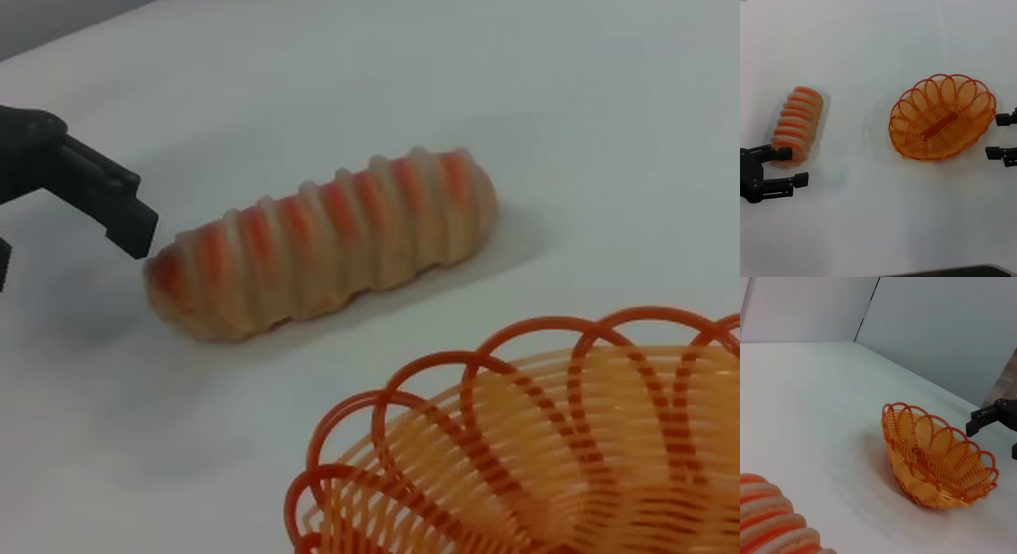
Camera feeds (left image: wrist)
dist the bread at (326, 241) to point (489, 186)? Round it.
8 centimeters.
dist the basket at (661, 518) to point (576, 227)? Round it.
18 centimeters.
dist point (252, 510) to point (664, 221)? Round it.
21 centimeters.
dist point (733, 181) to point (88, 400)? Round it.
29 centimeters.
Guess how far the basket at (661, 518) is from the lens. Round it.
32 centimeters.
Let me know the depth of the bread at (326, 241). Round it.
45 centimeters.
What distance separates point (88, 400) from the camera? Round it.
46 centimeters.
